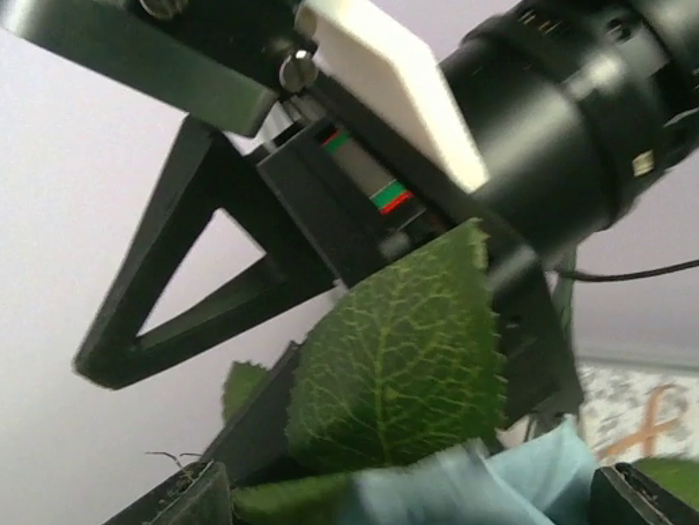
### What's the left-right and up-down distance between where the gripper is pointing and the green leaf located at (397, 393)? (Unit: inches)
Left 0.1 in, up 0.8 in

